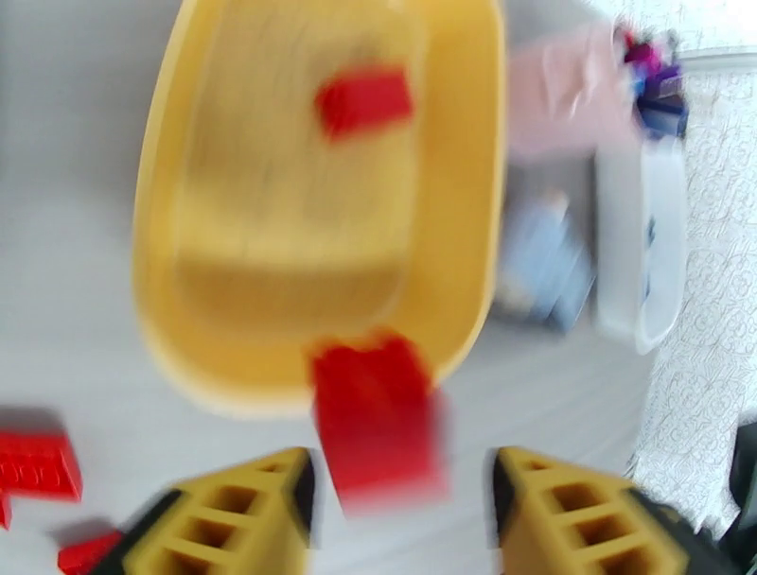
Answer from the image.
Compared with the fingertips, the blurred red brick at <378, 430> sits off to the side by 0.2 inches left.
The camera is separated from the blurred red brick at <378, 430> by 3.2 inches.
